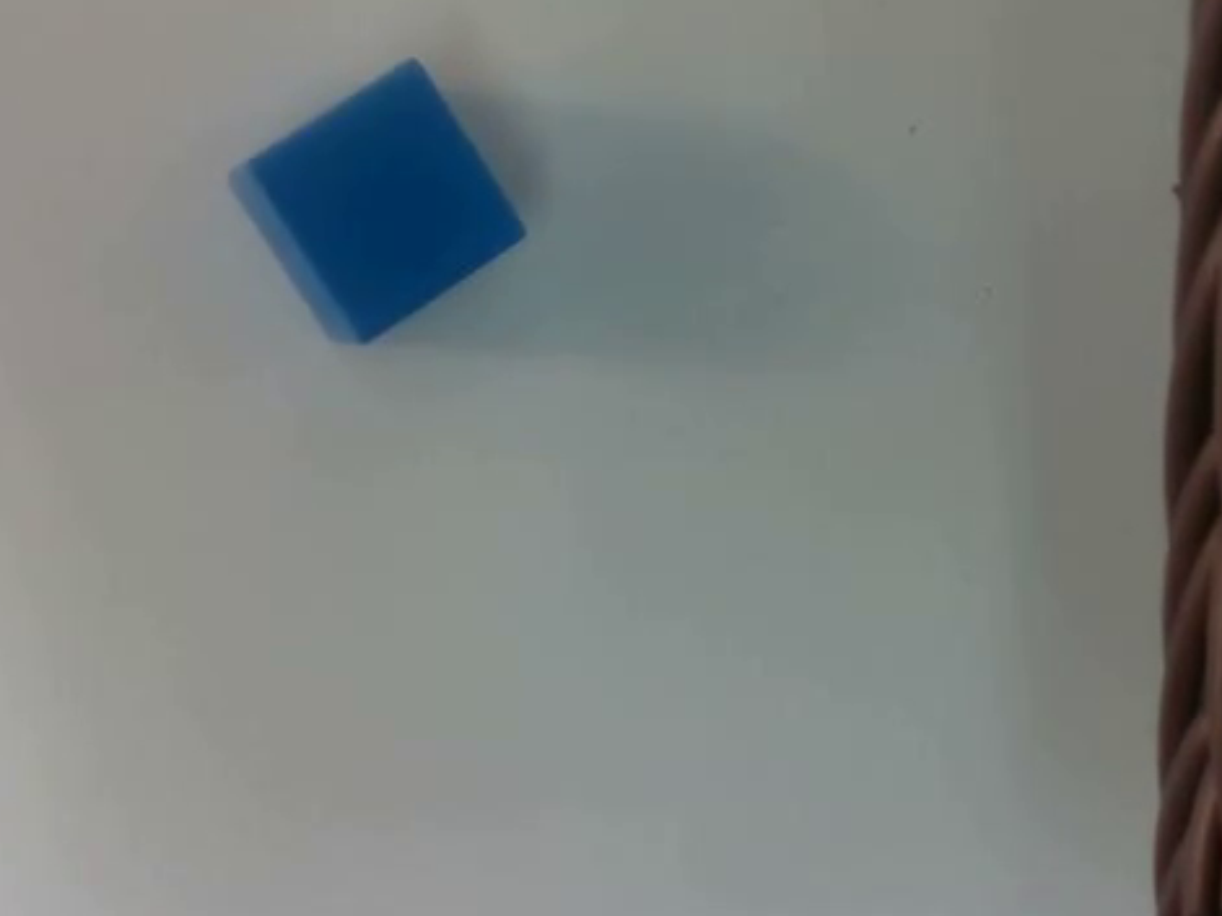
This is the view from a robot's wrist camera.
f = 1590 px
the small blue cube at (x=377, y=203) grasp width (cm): 3.5
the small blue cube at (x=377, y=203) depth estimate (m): 0.237
